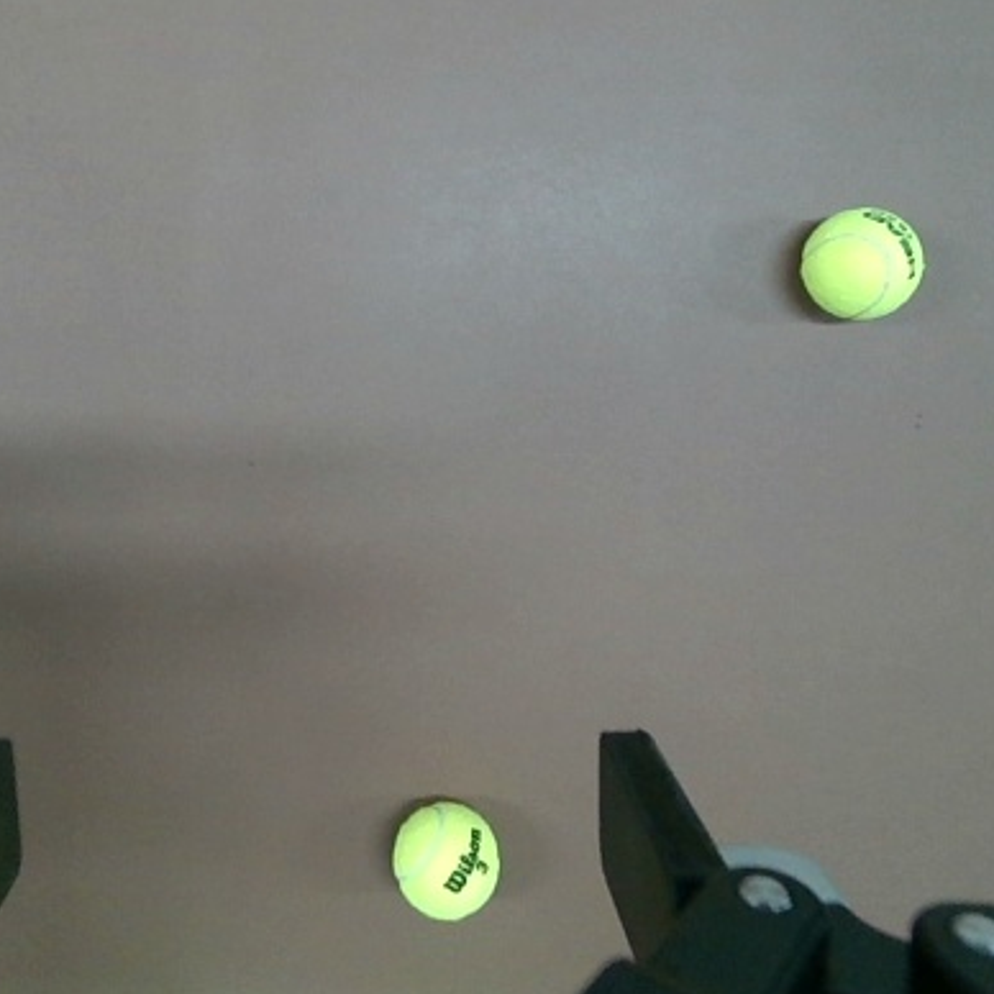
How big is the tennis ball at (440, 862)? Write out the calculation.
Physical size ≈ 6.6 cm
Endpoints: (393, 862), (498, 862)
Apparent size = 498 − 393 = 105 px
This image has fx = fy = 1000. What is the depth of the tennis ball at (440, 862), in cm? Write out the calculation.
Depth = focal length × physical size / apparent size = 1000 × 6.6 / 105 = 62.9 cm
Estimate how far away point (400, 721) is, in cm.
66.2
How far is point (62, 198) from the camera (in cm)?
63.7
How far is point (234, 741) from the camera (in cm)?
66.7
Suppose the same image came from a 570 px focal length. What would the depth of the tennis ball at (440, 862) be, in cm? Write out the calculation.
Depth = focal length × physical size / apparent size = 570 × 6.6 / 105 = 35.8 cm
